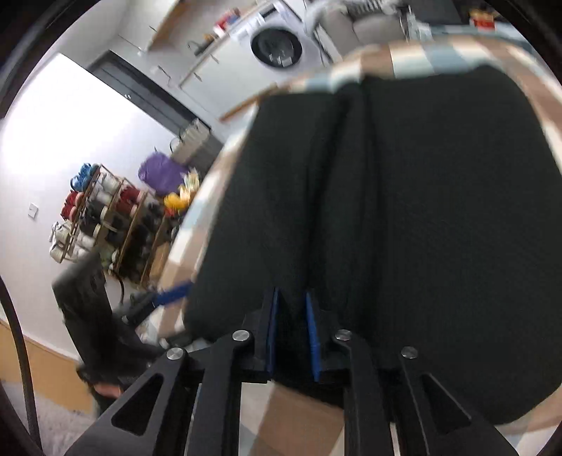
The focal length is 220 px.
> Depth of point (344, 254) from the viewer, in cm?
13.4 centimetres
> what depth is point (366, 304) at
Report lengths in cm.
12.3 centimetres
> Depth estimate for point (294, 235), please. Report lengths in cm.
14.4 centimetres
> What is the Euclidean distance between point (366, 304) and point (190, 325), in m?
0.143 metres
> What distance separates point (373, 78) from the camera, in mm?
217 millimetres
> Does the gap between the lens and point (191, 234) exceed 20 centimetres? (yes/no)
yes
